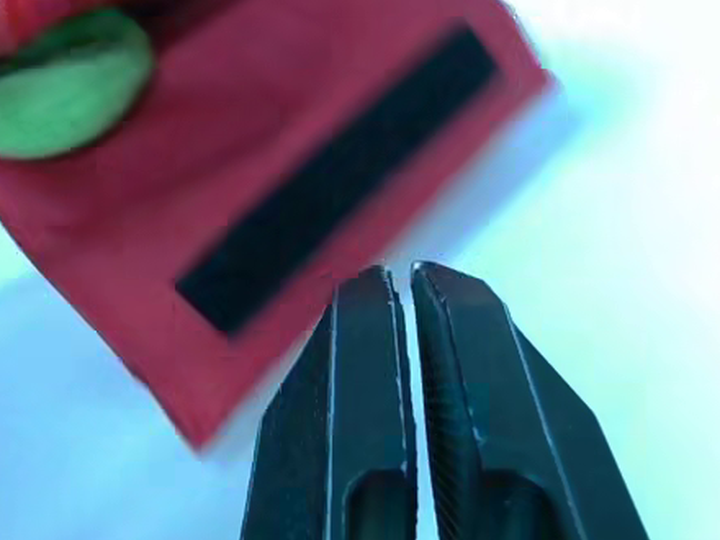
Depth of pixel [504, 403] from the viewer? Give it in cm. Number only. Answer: 6.7
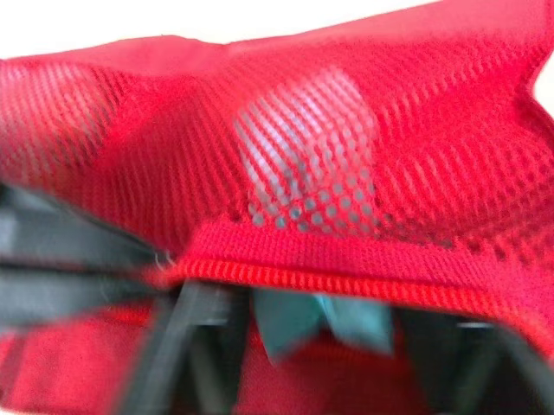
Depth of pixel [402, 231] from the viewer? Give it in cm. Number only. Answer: 9.3
